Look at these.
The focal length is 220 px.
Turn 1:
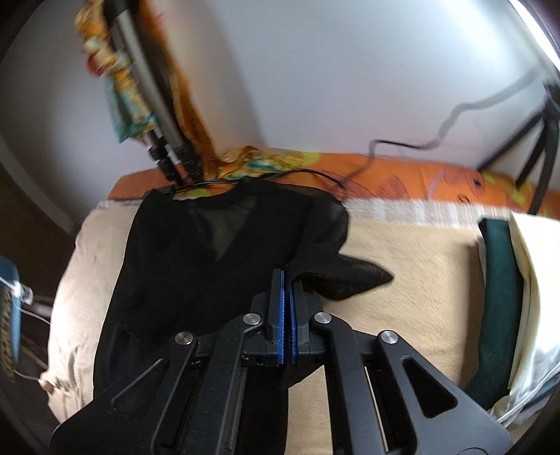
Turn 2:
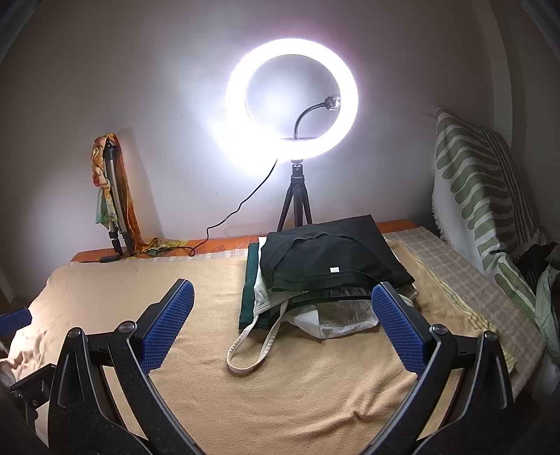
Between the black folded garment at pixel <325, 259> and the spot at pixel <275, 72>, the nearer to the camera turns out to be the black folded garment at pixel <325, 259>.
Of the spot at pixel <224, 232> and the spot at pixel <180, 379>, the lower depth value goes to the spot at pixel <180, 379>.
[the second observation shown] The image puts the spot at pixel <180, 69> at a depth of 37cm.
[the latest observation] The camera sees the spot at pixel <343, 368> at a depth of 22cm.
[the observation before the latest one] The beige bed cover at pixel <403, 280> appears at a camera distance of 16cm.
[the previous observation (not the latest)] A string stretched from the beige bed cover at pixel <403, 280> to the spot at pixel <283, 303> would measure 12cm.
